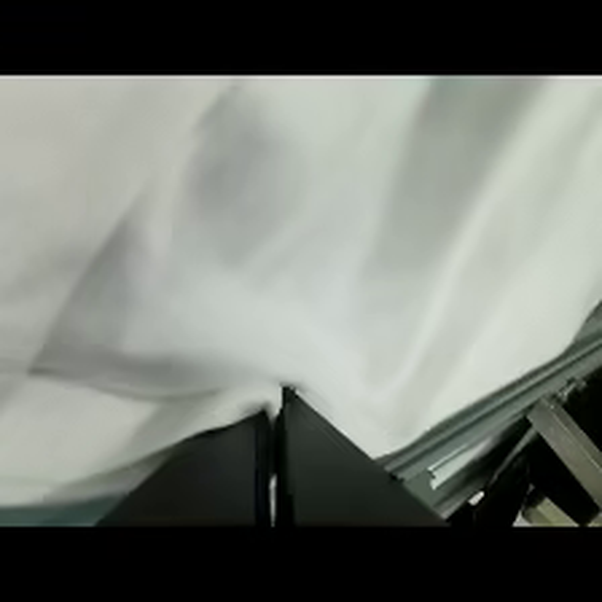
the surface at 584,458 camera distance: 39.4 cm.
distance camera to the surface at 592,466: 39.1 cm.
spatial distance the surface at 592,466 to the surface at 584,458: 0.6 cm.
